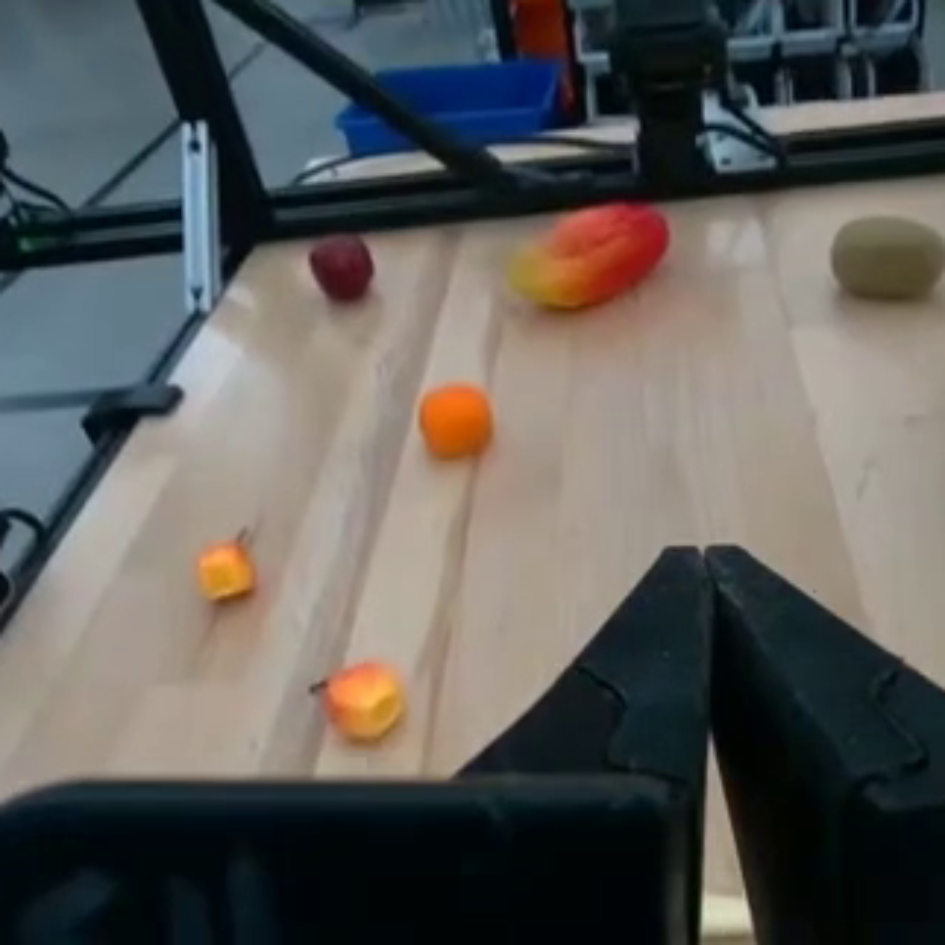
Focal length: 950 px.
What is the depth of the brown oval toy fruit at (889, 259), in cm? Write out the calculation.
Physical span ≈ 5.0 cm
Opposite edges: (889, 218), (889, 297)
Apparent span = 297 - 218 = 79 px
Distance = focal length * physical span / apparent span = 950 * 5.0 / 79 = 60.1 cm
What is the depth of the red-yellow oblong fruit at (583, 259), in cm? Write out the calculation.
Physical span ≈ 11.7 cm
Opposite edges: (518, 292), (665, 218)
Apparent span = sqrt((665 - 518)^2 + (292 - 218)^2) = 165 px
Distance = focal length * physical span / apparent span = 950 * 11.7 / 165 = 67.4 cm
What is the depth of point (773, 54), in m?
2.273
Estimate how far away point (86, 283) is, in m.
2.741
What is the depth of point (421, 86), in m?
2.581
